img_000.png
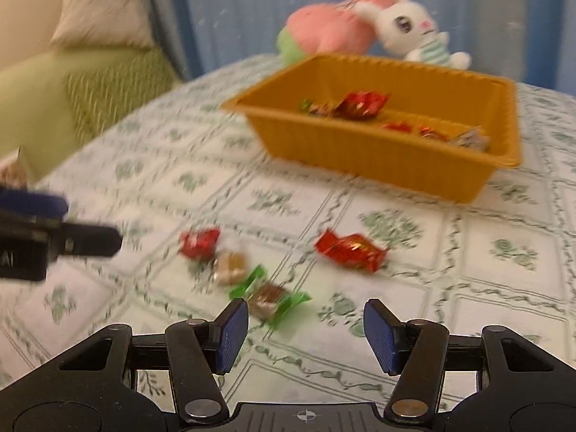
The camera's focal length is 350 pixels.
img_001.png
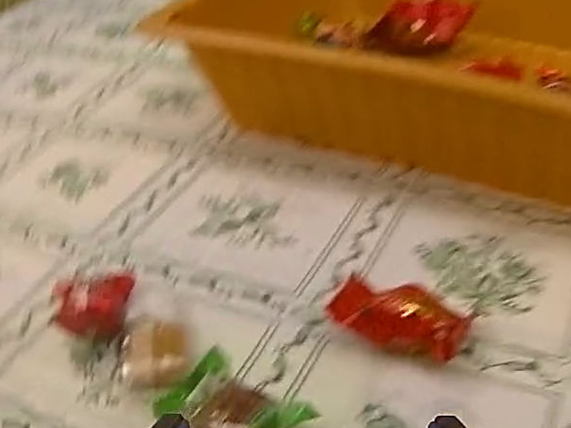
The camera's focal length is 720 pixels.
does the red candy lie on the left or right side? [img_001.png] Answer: Left
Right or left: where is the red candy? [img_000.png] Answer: Left
